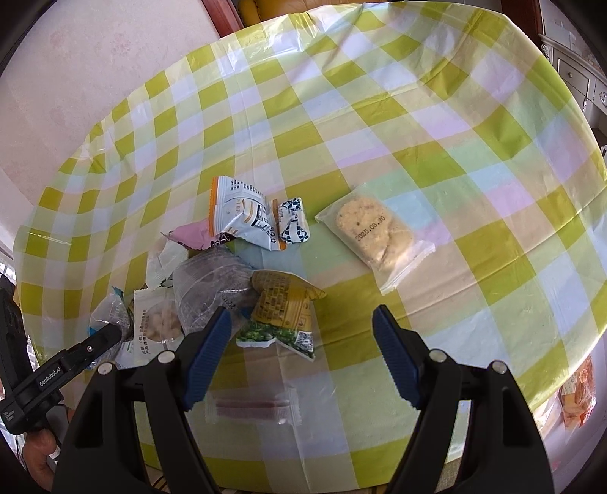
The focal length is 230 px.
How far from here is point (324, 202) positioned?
20.2 cm

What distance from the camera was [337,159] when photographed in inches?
8.97

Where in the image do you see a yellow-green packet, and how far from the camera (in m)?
(282, 311), 0.124 m

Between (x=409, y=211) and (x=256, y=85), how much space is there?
0.364m

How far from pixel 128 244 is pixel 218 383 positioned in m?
0.263

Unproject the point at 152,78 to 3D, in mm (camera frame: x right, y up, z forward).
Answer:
(-332, 380, 330)

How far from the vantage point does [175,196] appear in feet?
0.964

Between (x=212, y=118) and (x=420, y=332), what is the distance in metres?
0.435

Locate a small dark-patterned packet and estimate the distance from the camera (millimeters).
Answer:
(293, 225), 179 millimeters

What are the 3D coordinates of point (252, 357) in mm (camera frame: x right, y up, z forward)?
(-35, -75, 149)

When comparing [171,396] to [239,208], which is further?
[239,208]

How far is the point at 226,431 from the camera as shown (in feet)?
0.404

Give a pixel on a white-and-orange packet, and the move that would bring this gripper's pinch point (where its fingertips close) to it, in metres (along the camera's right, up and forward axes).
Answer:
[242,212], offset (-0.045, 0.064, 0.039)

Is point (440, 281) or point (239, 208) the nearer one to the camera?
point (440, 281)

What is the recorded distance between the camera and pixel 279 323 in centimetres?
12.4

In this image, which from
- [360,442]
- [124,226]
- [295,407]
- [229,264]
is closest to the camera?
[360,442]

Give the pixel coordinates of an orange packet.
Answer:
[578, 395]

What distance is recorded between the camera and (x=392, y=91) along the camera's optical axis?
9.72 inches

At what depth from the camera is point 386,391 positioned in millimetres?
114

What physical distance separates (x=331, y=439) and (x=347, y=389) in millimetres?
36

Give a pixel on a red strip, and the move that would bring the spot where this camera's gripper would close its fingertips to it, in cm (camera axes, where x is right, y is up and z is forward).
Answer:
(252, 410), offset (-3.3, -6.3, -1.0)

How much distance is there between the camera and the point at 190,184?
0.296m
